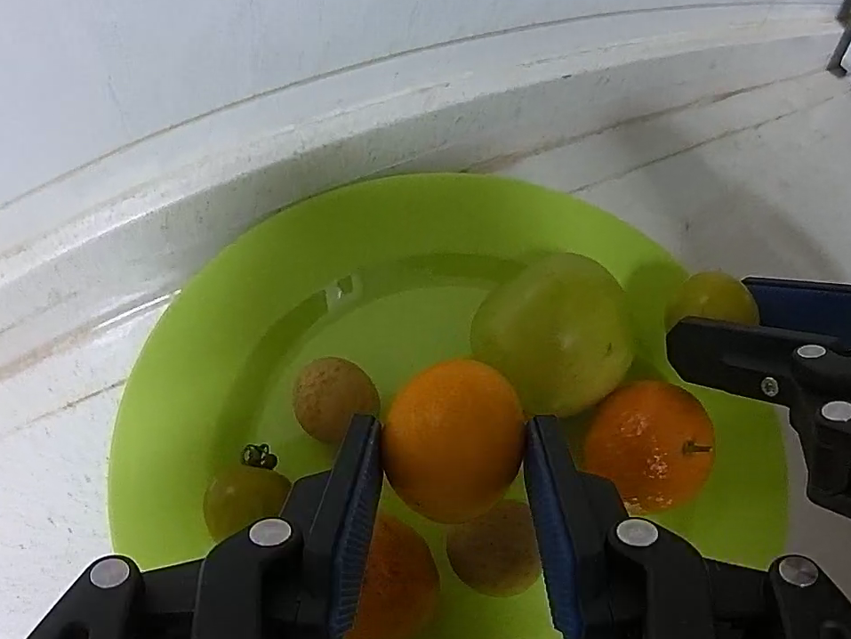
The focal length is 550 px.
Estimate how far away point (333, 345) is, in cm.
18.3
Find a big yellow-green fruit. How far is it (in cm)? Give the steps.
Position in the image: (555, 327)
Edges: (509, 279), (611, 390)
Apparent size = sqrt((611 - 509)**2 + (390 - 279)**2) = 151 px
Actual size ~ 4.4 cm
Distance = focal length * actual size / apparent size = 550 * 4.4 / 151 = 16.0 cm
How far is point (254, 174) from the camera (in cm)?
18.1
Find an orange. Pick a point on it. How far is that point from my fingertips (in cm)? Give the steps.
Where the fingertips would meet: pixel (452, 434), depth ~ 13.1 cm
Orange: pixel (451, 444), depth ~ 10.5 cm
Ahead = object depth - fingertip depth = 10.5 - 13.1 = -2.6 cm
Right of the fingertips ~ 0.0 cm
Down from the fingertips ~ -0.5 cm
Total distance = sqrt(ahead**2 + right**2 + down**2) = sqrt((-2.6)**2 + 0.0**2 + (-0.5)**2) = 2.6 cm
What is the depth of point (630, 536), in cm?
7.4
